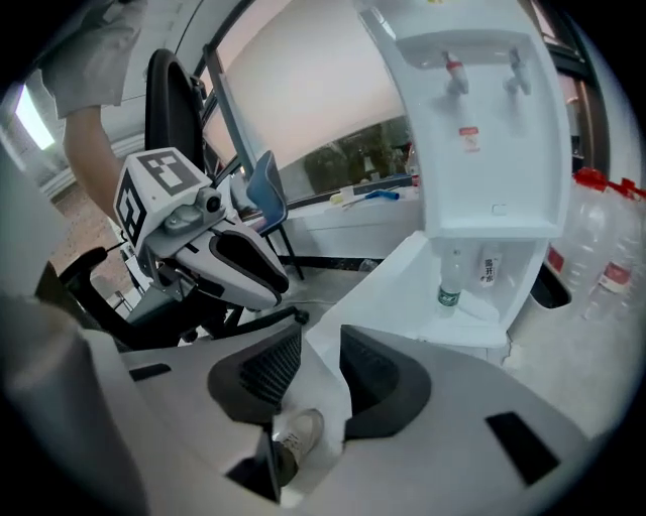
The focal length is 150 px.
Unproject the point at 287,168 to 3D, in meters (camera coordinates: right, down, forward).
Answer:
(-0.303, -0.739, 1.216)

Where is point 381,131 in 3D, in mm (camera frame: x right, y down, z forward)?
(352, -723, 728)

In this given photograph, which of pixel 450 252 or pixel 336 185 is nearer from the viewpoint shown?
pixel 450 252

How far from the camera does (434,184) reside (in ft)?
0.68

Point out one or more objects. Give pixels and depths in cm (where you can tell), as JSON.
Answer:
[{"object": "door", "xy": [379, 283]}, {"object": "small bottle", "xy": [451, 283], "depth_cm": 33.4}, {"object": "open cabinet", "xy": [474, 303]}]

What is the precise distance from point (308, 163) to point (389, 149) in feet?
2.00

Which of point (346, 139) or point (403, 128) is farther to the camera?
point (346, 139)

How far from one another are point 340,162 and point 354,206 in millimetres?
490

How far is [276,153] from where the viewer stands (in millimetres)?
1172

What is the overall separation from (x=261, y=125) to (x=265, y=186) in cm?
84.3

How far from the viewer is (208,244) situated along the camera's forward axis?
124mm

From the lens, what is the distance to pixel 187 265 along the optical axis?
100 mm

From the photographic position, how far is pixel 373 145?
80.0 centimetres

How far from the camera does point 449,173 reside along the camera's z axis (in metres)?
0.20

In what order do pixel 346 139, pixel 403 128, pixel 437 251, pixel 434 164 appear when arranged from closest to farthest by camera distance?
pixel 434 164 < pixel 437 251 < pixel 403 128 < pixel 346 139

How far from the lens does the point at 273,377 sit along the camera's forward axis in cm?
6.9

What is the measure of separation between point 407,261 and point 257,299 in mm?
228

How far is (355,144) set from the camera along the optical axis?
84.7 centimetres
